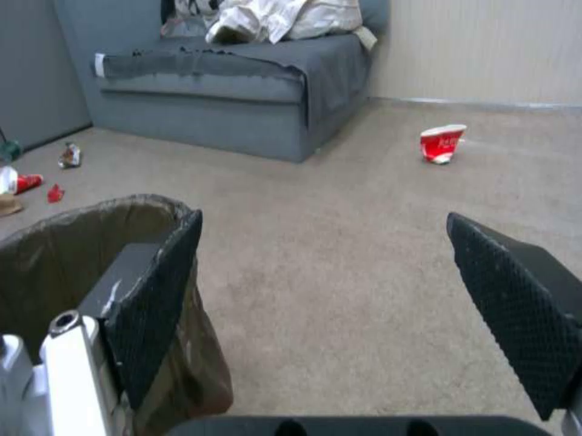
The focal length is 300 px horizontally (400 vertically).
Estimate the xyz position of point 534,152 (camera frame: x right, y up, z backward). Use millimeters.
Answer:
(806, 179, -969)

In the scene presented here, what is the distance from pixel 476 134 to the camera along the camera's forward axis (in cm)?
113.1

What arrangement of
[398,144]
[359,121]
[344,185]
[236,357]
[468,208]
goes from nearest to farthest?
[236,357], [468,208], [344,185], [398,144], [359,121]

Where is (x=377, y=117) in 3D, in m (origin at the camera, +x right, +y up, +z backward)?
(0.402, 0.370, -1.363)

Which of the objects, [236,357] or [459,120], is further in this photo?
[459,120]

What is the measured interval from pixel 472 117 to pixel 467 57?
238 mm

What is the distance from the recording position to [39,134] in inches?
58.69

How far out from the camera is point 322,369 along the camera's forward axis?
47.6cm

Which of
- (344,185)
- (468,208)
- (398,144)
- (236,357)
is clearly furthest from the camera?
(398,144)

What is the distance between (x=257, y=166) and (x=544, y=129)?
3.541ft

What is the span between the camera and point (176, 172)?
1126 millimetres

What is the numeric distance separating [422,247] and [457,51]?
3.336 ft

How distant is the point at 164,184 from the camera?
1.057 m

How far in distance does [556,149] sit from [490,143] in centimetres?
18.8

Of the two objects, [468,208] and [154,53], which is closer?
[468,208]

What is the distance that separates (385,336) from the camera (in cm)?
51.0

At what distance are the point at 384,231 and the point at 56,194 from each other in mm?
1134

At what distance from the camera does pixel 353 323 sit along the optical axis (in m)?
0.541

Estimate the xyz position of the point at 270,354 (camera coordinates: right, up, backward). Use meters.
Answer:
(-0.034, -0.168, -0.510)

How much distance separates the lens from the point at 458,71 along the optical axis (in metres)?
1.360

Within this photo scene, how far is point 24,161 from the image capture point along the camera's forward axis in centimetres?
137.0

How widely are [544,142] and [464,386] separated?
95.1cm

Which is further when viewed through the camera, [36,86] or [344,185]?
[36,86]
